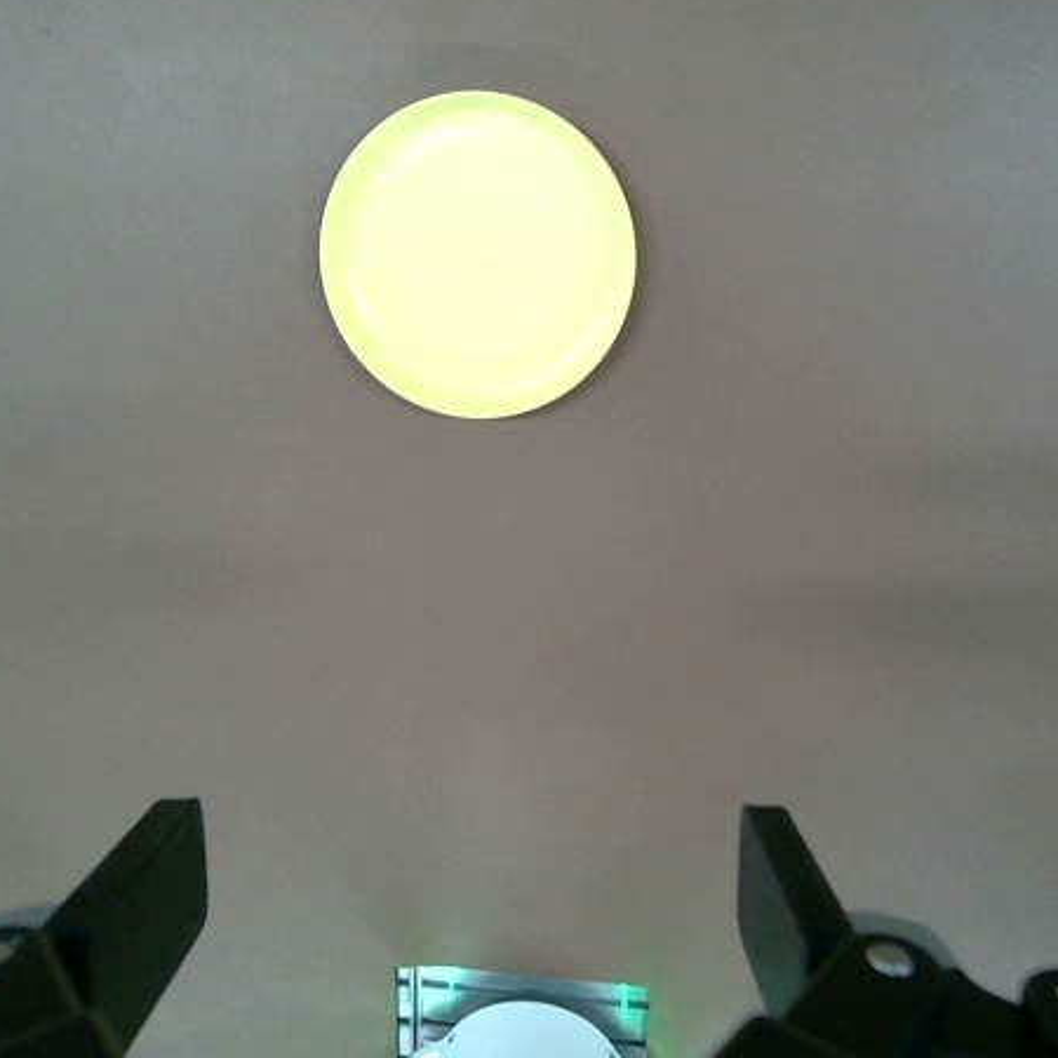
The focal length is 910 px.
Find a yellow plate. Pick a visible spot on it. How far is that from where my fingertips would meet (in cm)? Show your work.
Where the fingertips would meet: at (482, 828), depth ≈ 16.4 cm
Yellow plate: at (476, 222), depth ≈ 53.6 cm
Forward = object depth - fingertip depth = 53.6 - 16.4 = 37.2 cm
Right of the fingertips ≈ -2.8 cm
Down from the fingertips ≈ -22.2 cm
Total distance = sqrt(forward^2 + right^2 + down^2) = sqrt(37.2^2 + (-2.8)^2 + (-22.2)^2) = 43.4 cm
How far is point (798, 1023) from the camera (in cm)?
9.2
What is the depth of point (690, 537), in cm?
58.2
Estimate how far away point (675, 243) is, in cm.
53.3
